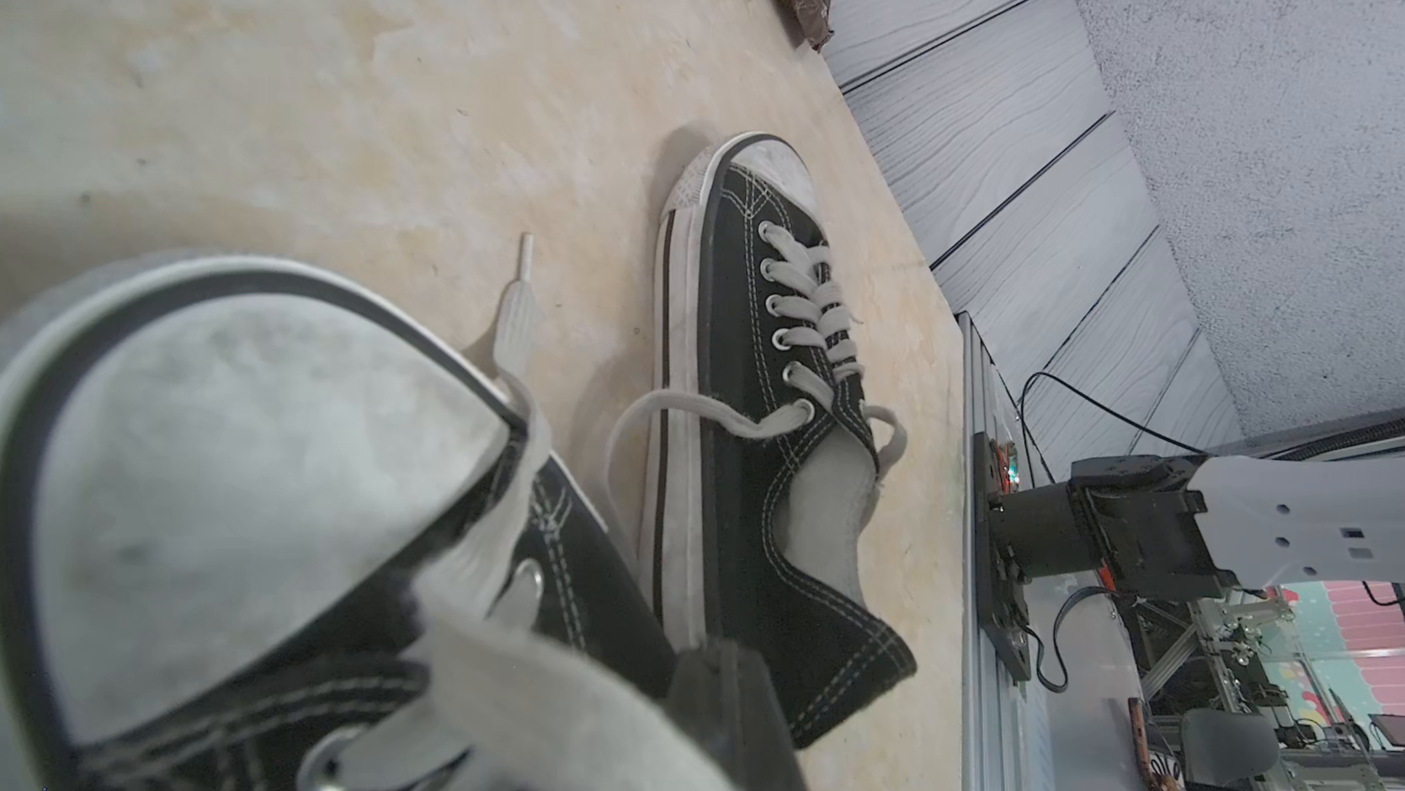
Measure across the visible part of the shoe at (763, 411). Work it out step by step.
Physical size ≈ 21.2 cm
Edge pixels: (739, 136), (792, 733)
Size in pixels = √((792 - 739)² + (733 - 136)²) = 599 px
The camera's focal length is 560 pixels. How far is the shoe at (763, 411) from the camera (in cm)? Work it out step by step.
Distance = focal length · physical size / size in pixels = 560 · 21.2 / 599 = 19.8 cm
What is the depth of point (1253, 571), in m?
0.33
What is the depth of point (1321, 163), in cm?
52.2
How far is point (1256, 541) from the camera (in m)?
0.33
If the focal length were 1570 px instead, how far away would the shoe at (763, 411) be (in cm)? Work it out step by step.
Distance = focal length · physical size / size in pixels = 1570 · 21.2 / 599 = 55.6 cm
